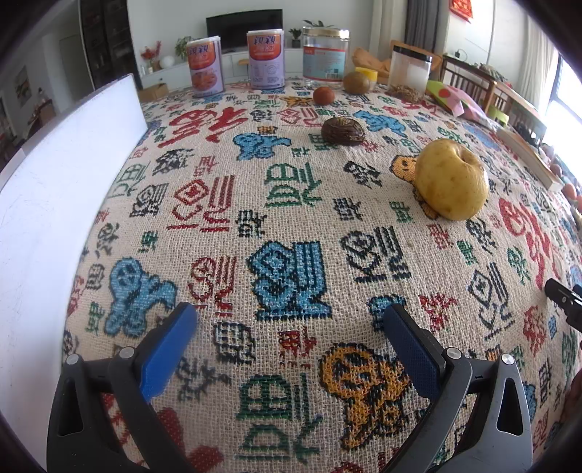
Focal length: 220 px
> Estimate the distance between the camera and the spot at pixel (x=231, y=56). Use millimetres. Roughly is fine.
Looks like 1802 mm.
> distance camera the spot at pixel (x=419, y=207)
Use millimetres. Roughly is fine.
It's about 158 mm away.
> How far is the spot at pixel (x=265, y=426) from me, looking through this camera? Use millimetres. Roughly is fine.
Close to 78 mm.
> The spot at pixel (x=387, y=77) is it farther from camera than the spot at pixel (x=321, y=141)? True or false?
true
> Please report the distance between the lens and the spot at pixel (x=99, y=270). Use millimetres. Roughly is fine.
125 mm, roughly.
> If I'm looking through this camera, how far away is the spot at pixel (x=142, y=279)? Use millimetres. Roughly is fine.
It's about 122 mm away.
